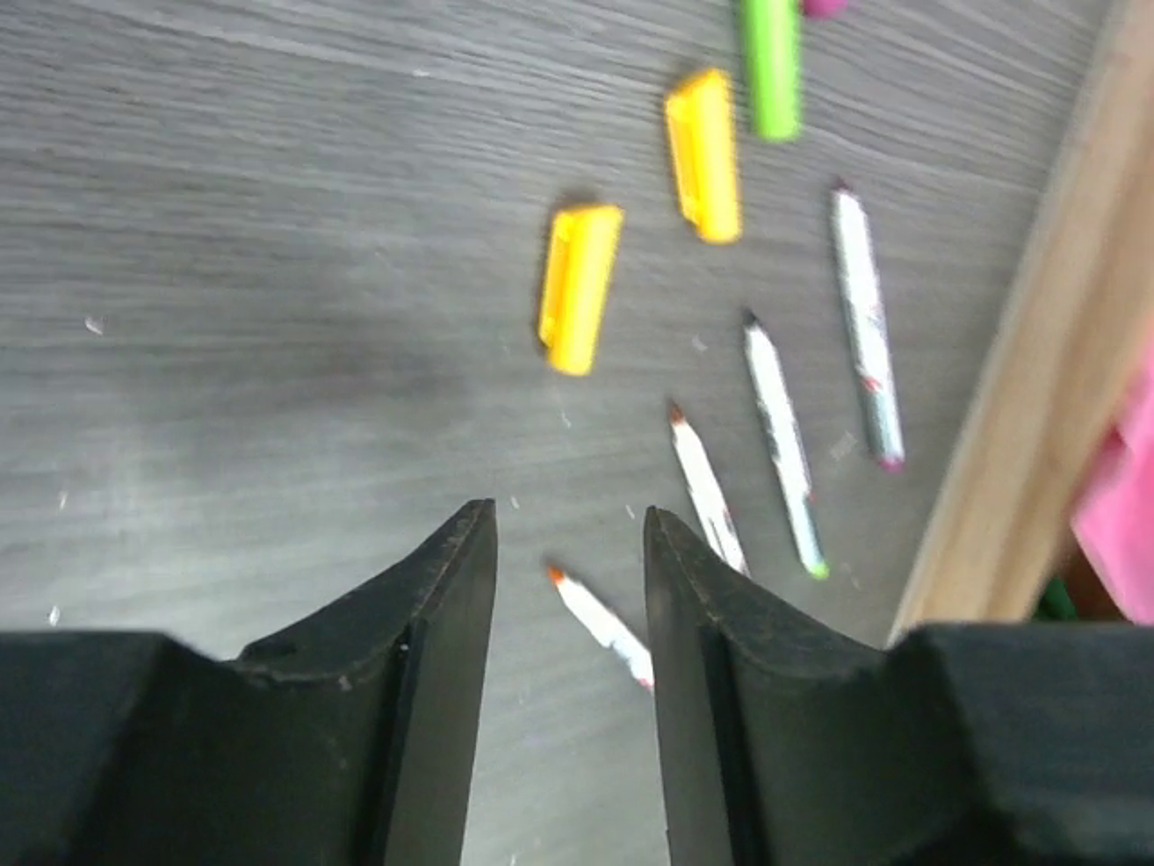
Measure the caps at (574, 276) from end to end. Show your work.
Physical span ≈ 4.1 cm
Endpoints: (555, 369), (590, 204)
Apparent span = √((590 − 555)² + (369 − 204)²) = 169 px
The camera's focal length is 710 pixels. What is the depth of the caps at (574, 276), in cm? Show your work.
Depth = focal length × physical span ÷ apparent span = 710 × 4.1 ÷ 169 = 17.2 cm
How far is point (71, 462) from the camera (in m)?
0.136
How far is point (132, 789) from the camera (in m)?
0.033
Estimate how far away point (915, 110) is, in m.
0.226
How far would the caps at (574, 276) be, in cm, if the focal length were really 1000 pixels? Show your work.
Depth = focal length × physical span ÷ apparent span = 1000 × 4.1 ÷ 169 = 24.3 cm
